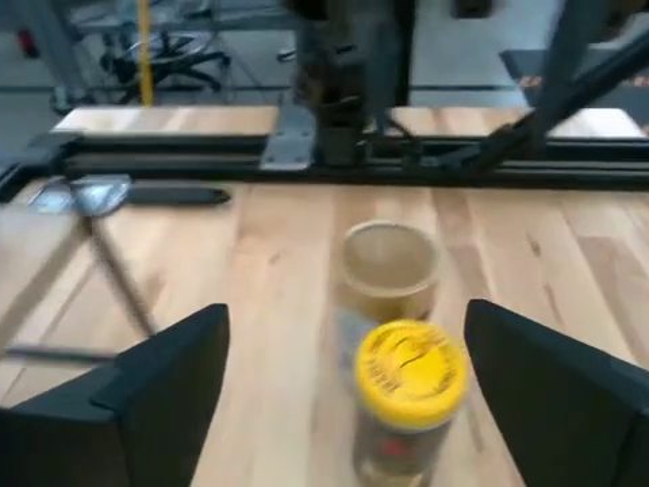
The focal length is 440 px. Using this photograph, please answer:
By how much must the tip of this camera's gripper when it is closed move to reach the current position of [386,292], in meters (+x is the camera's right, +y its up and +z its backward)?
(0.024, -0.005, -0.114)

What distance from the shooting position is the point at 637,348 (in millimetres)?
327

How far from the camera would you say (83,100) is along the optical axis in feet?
7.745

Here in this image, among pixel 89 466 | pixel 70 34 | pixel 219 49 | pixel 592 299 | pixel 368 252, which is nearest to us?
pixel 89 466

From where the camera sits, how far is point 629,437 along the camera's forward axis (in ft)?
0.194

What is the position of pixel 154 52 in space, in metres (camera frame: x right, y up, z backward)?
(-1.011, 1.138, -2.573)

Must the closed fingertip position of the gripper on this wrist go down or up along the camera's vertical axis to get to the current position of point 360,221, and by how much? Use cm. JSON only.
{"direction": "up", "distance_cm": 4.3}

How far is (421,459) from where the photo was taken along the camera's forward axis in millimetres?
210

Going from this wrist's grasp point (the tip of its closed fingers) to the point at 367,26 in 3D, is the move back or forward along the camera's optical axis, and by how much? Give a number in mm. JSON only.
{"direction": "forward", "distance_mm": 84}

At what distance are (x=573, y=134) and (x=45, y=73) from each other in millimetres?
3250

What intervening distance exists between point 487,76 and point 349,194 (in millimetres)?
2370

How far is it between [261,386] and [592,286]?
0.286 metres

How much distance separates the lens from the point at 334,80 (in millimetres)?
393

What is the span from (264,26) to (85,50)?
1213 mm

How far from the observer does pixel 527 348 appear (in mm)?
81

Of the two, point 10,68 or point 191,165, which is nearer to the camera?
point 191,165

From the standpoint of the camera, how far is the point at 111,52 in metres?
2.693

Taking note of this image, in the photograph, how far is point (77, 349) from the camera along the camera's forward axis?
0.342 m

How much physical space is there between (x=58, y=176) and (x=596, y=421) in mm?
574

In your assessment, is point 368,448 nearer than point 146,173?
Yes

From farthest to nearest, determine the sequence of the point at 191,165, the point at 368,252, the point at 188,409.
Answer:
the point at 191,165, the point at 368,252, the point at 188,409

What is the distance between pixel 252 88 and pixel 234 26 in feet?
1.409

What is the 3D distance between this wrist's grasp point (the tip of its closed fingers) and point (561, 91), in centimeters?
13.8

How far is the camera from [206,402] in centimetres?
8.8

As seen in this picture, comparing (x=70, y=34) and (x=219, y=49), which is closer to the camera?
(x=70, y=34)

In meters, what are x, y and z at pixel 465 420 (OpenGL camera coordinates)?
(0.093, -0.117, -0.290)

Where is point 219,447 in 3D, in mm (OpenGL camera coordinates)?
(-69, -133, -281)
